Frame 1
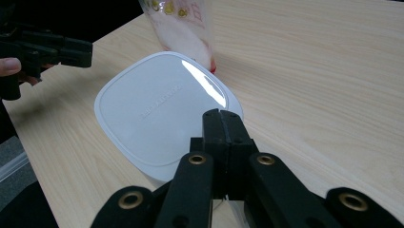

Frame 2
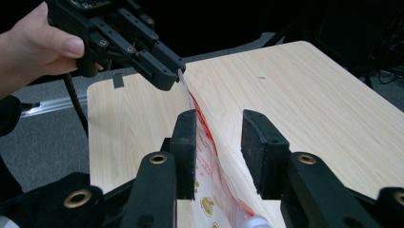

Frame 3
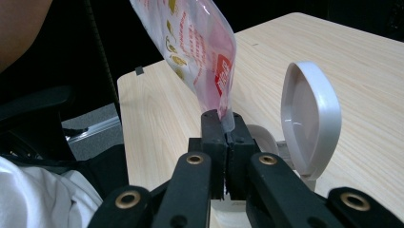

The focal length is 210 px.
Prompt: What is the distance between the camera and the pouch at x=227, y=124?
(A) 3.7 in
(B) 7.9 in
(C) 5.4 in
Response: A

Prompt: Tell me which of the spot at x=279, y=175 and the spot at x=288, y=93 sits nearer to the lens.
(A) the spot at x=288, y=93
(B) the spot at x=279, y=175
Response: B

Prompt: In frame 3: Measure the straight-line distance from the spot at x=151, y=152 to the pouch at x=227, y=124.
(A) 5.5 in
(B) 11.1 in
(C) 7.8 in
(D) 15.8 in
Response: B

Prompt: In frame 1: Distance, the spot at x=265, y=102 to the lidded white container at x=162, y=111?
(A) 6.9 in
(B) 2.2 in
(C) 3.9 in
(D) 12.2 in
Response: A

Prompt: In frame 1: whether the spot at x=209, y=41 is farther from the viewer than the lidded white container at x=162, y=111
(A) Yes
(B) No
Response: A

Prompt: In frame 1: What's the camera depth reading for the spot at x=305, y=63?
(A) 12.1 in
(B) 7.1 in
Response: A

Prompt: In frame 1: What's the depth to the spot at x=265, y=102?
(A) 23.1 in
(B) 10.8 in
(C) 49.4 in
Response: B

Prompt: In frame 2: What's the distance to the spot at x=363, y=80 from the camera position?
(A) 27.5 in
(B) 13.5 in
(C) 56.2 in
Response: C

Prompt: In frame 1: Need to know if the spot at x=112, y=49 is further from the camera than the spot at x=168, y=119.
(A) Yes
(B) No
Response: A

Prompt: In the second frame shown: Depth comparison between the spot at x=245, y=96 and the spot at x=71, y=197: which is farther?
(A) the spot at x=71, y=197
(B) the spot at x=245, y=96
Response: B

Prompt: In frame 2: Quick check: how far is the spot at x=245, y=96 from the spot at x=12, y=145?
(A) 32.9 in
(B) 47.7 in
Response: B

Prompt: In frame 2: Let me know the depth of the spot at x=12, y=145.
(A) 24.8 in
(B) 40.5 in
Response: B

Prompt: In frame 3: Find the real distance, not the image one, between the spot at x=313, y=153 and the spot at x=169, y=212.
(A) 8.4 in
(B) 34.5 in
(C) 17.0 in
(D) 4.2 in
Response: D

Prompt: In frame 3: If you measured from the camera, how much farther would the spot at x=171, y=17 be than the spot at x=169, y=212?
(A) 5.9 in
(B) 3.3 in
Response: B

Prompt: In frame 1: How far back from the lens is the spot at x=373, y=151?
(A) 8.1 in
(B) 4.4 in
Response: A

